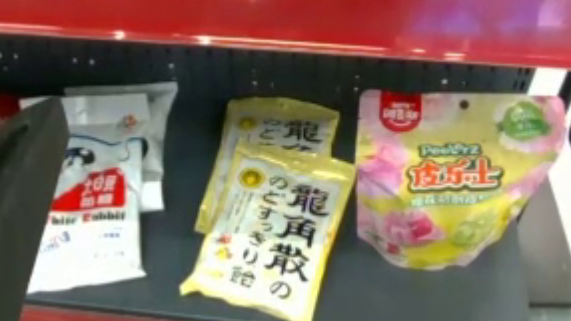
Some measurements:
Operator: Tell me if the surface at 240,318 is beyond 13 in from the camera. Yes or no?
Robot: Yes.
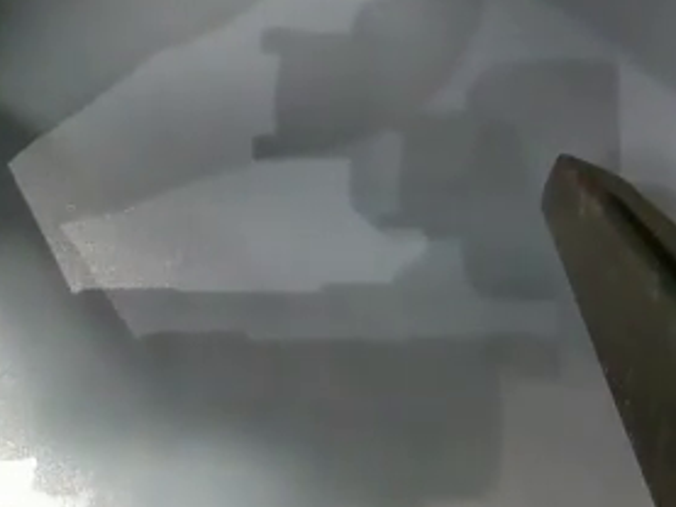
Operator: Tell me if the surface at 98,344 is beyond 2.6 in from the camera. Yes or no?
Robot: Yes.
